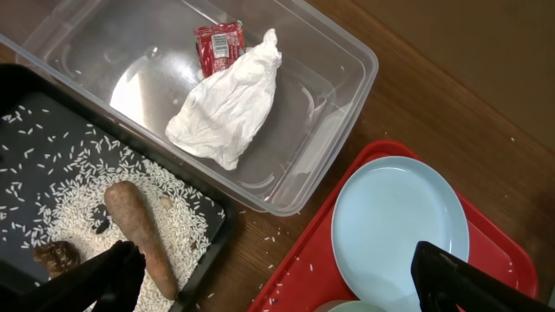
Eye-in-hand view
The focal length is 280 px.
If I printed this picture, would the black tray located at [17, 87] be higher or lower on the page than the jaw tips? Higher
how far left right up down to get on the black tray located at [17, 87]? Left 26.7 centimeters, up 1.1 centimeters
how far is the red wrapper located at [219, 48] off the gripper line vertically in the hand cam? Up 4.3 centimeters
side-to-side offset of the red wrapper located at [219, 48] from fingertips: Left 6.5 centimeters
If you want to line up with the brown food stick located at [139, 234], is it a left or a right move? Left
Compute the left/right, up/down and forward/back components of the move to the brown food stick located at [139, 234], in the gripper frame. Left 13.1 centimeters, down 11.1 centimeters, forward 13.5 centimeters
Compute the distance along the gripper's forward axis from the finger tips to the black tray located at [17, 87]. About 21.7 centimeters
